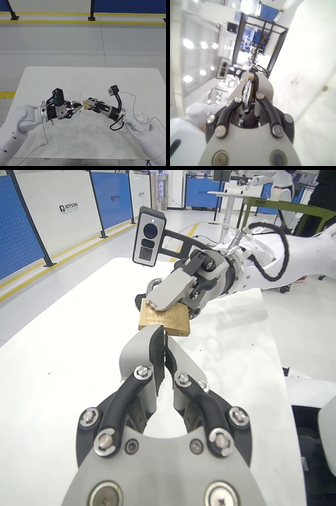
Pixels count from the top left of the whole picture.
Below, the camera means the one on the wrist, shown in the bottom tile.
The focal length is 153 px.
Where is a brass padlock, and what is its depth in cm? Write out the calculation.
Location: (164, 319)
Endpoints: (139, 314), (189, 321)
Apparent size = √((189 - 139)² + (321 - 314)²) = 50 px
Actual size ≈ 4.4 cm
Distance from the camera = focal length × actual size / apparent size = 153 × 4.4 / 50 = 13.5 cm
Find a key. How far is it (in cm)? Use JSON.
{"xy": [165, 333], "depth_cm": 13.2}
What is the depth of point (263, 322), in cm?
38.3
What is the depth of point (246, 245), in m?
0.242
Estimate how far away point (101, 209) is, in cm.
278.5
